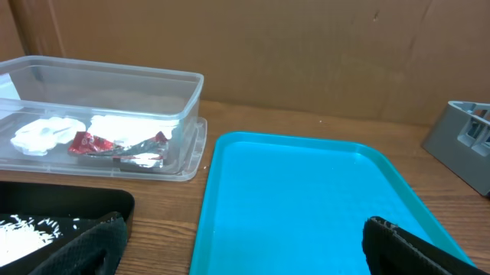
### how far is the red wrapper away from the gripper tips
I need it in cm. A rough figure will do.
About 31 cm.

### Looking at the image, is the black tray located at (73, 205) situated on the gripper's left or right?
I'd say left.

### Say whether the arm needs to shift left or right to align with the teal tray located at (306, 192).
Right for the teal tray located at (306, 192).

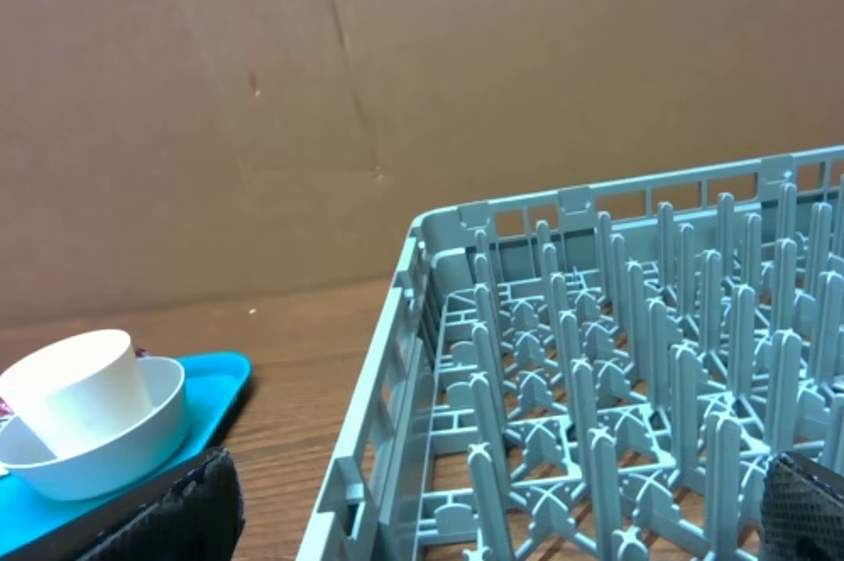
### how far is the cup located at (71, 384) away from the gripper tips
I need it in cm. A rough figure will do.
About 37 cm.

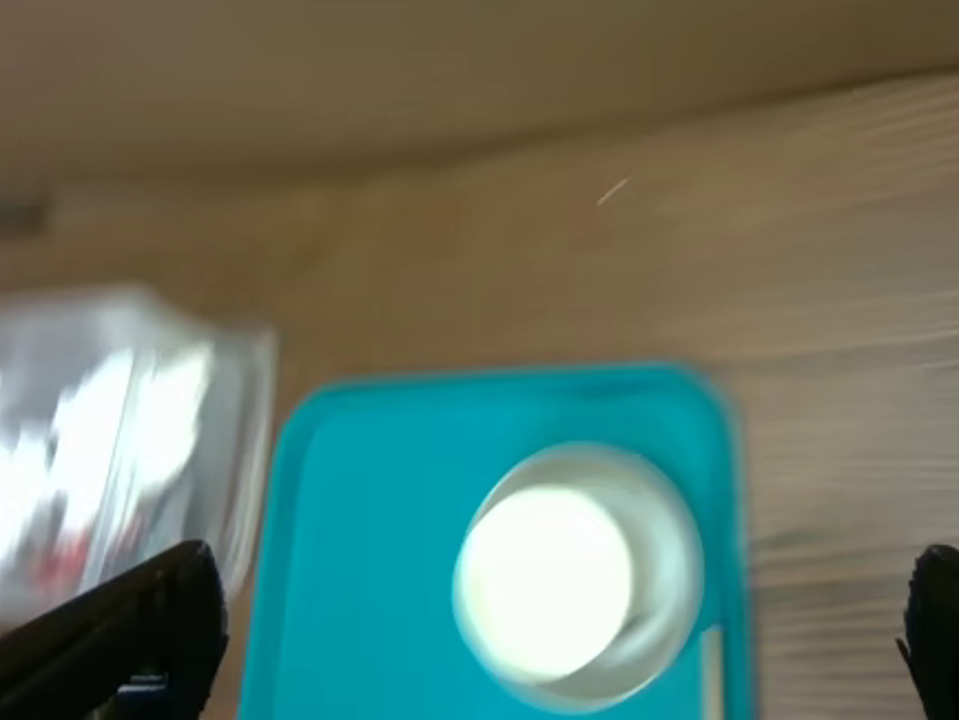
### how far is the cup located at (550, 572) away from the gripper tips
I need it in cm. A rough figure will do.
About 23 cm.

